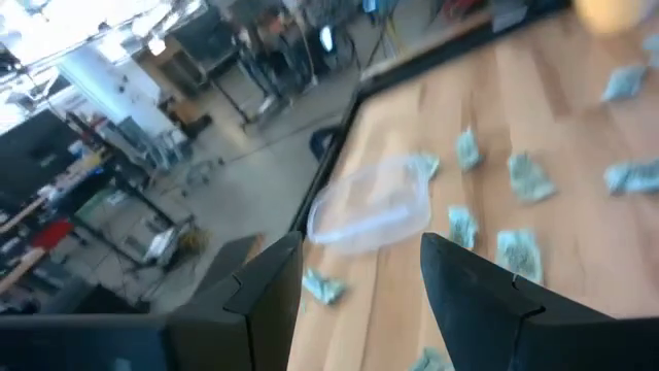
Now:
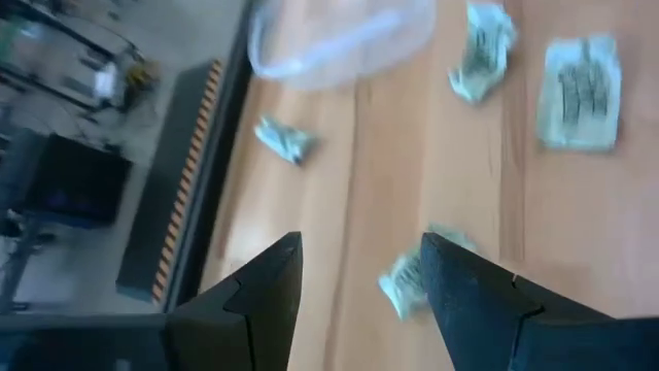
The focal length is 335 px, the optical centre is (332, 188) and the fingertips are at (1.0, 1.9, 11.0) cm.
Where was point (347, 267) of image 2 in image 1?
out of view
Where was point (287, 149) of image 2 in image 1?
[324, 294]
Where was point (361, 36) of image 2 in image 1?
[383, 221]
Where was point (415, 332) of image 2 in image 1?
out of view
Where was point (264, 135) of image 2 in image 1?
[307, 283]
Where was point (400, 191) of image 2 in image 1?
[405, 324]
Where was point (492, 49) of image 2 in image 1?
[464, 233]
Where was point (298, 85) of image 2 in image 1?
[337, 249]
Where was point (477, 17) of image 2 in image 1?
[454, 216]
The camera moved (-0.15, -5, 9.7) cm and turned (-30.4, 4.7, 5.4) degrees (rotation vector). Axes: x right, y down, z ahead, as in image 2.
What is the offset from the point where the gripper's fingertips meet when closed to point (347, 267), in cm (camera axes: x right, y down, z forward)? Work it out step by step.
Match in image 1: out of view, so can't triangulate
Depth ~ 21.2 cm
Right of the camera = (x - centre x) * depth / focal length = (347 - 332) * 21.2 / 335 = 0.9 cm
Down from the camera = (y - centre y) * depth / focal length = (267 - 188) * 21.2 / 335 = 5.0 cm
From the fingertips = (right, down, depth) - fingertips = (0.9, 5.0, 21.2) - (1.0, 1.9, 11.0) = (-0.1, 3.1, 10.2) cm
If I closed now, would that point be between the fingertips? no
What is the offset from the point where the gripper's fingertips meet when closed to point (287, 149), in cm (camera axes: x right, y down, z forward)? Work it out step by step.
Match in image 1: (324, 294)
Lens distortion: small
With the camera's turn undone = (324, 294) rotated by (30.4, -4.7, -5.4) degrees = (298, 113)
Parallax in y = 113 - 149 = -36 px
Pixels from centre = 113 - 188 = -75 px
Depth = (focal length * move down - pixels from centre * move ahead) / parallax = (335 * (-5) - (-75) * 9.7) / (-36) = (-1675 - (-727.5)) / (-36) = -947.5 / (-36) = 26.3 cm
Right of the camera = (x - centre x) * depth / focal length = (287 - 332) * 26.3 / 335 = -3.5 cm
Down from the camera = (y - centre y) * depth / focal length = (149 - 188) * 26.3 / 335 = -3.1 cm
From the fingertips = (right, down, depth) - fingertips = (-3.5, -3.1, 26.3) - (1.0, 1.9, 11.0) = (-4.5, -5.0, 15.3) cm
If I closed now, would that point be between the fingertips? no
